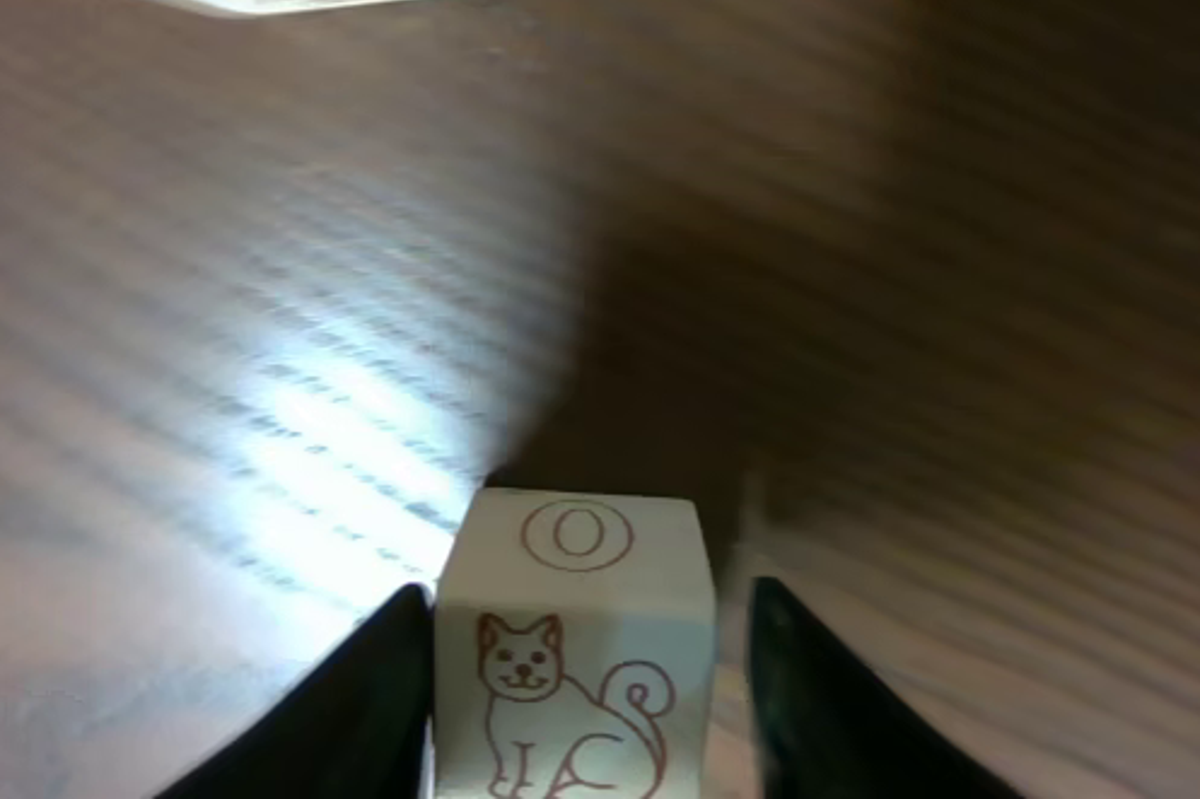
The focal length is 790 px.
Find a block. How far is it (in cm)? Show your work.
Pixel: (575, 582)
Opposite edges: (435, 644), (713, 644)
Size in the image = 713 − 435 = 278 px
Actual size ≈ 2.9 cm
Distance from the camera = focal length × actual size ÷ size in the image = 790 × 2.9 ÷ 278 = 8.2 cm
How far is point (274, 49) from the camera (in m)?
0.097
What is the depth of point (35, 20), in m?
0.098
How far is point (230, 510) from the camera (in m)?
0.113
